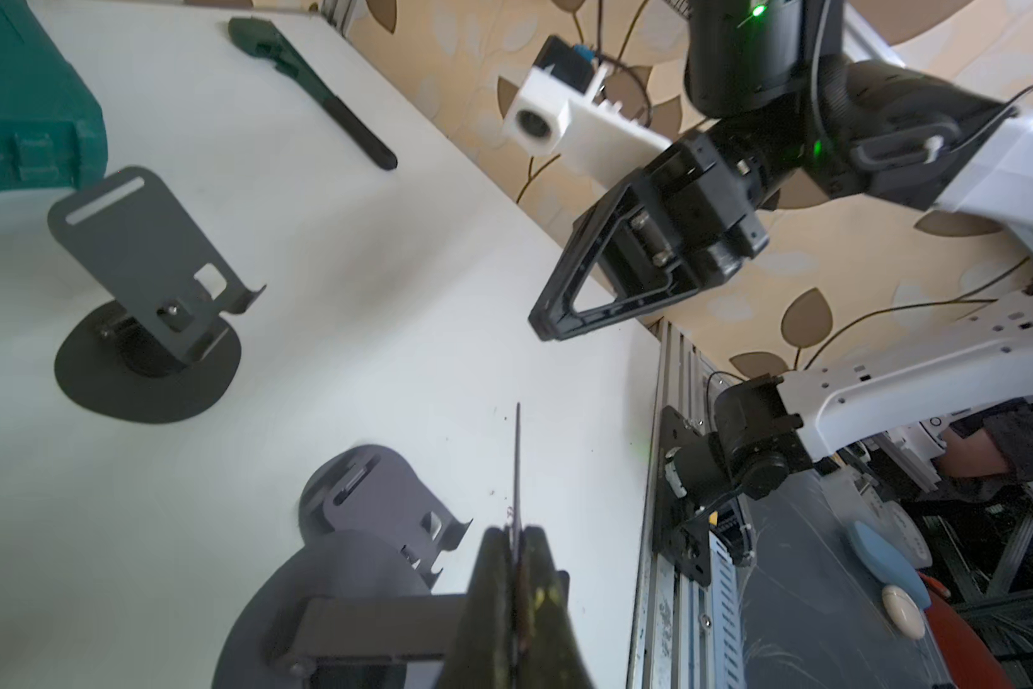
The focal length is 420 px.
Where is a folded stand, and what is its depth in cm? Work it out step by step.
Location: (376, 501)
Opposite edges: (309, 480), (463, 537)
Apparent size = √((463 - 309)² + (537 - 480)²) = 164 px
Actual size ≈ 10.7 cm
Depth = focal length · actual size / apparent size = 420 · 10.7 / 164 = 27.4 cm
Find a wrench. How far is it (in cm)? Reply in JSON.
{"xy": [304, 82], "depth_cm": 50.0}
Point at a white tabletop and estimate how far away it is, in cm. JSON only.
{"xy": [401, 227], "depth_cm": 46.6}
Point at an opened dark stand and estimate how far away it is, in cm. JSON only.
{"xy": [140, 246], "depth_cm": 20.7}
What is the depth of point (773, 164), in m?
0.239
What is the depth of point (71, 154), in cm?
26.8
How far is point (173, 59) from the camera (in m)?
0.410
